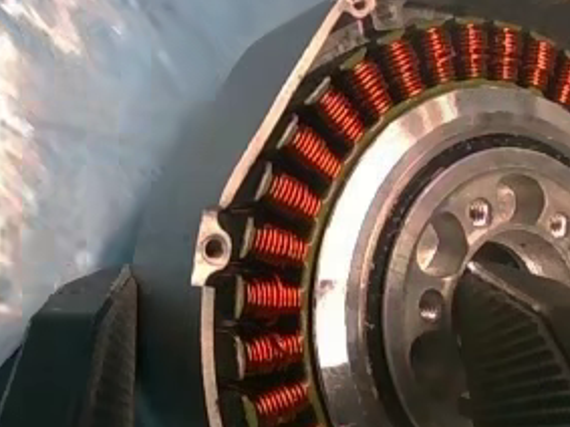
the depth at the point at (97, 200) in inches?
About 4.5 inches

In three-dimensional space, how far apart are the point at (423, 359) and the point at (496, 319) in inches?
About 0.6 inches

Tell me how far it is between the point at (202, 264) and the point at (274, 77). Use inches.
About 1.0 inches

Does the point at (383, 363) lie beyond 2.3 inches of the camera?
Yes

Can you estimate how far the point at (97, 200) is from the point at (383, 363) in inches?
About 1.8 inches

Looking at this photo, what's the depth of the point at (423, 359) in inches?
About 4.1 inches

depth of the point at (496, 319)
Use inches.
About 3.6 inches

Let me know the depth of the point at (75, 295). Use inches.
About 3.6 inches

